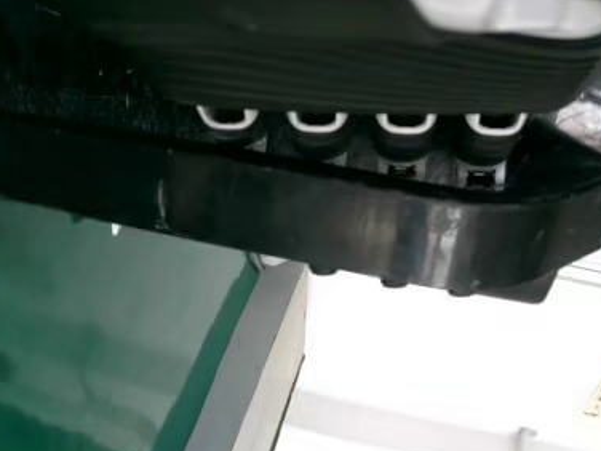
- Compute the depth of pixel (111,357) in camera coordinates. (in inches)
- It's about 15.5 in away.
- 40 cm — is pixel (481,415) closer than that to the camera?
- No.
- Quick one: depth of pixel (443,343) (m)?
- The depth is 0.917 m.
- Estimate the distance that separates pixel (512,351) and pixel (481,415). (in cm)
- Straight line: 21.0 cm.
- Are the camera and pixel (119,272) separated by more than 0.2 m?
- Yes.
